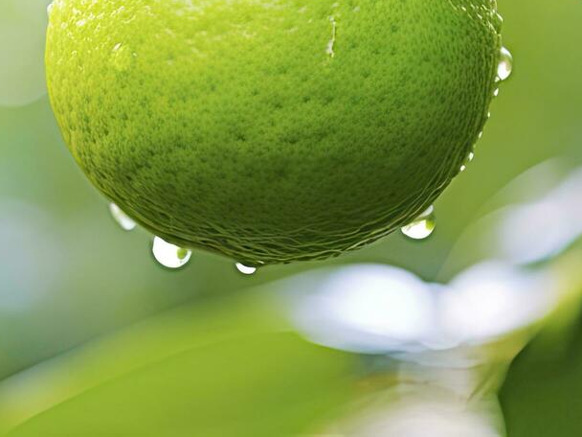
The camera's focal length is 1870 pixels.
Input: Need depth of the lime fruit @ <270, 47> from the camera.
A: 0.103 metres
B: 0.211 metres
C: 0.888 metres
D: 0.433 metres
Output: B
